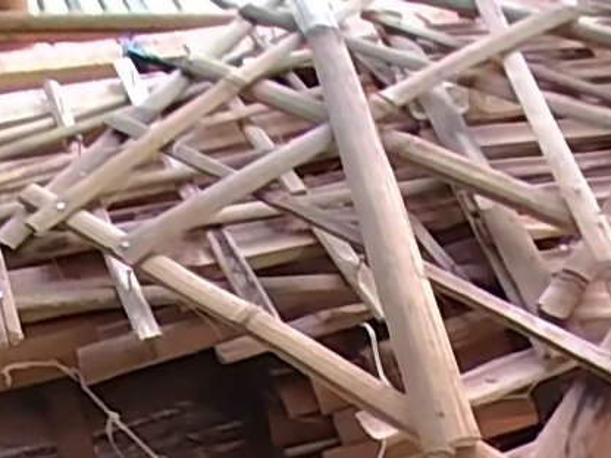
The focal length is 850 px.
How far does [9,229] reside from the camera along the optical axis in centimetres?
70.0

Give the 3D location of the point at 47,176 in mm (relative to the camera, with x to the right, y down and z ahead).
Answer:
(-248, -50, 807)

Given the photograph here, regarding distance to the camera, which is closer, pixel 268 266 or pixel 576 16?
pixel 268 266

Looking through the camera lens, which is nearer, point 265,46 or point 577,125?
point 577,125

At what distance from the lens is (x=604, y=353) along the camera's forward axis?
55.7 centimetres

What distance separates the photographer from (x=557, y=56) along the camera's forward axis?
0.929 m

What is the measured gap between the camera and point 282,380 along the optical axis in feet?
2.238

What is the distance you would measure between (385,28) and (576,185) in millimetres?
355

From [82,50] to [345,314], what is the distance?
59.9 centimetres

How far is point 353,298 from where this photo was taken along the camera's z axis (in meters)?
0.685

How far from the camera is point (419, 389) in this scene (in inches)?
21.26

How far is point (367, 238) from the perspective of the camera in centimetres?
64.9

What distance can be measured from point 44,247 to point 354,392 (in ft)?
0.989

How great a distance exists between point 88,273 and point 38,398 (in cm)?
12.3

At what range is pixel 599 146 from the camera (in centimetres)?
80.0

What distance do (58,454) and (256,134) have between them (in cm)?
35.4

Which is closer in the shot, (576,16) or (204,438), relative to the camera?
(204,438)

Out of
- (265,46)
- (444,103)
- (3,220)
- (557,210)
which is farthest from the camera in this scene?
(265,46)

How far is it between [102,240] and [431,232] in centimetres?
28.1

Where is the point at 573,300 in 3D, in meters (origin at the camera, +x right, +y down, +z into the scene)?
(0.195, 0.052, 0.626)

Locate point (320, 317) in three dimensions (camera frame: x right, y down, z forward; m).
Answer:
(0.013, 0.073, 0.696)

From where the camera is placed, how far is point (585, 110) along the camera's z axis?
759mm

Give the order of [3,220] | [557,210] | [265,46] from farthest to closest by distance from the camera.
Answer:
[265,46], [3,220], [557,210]
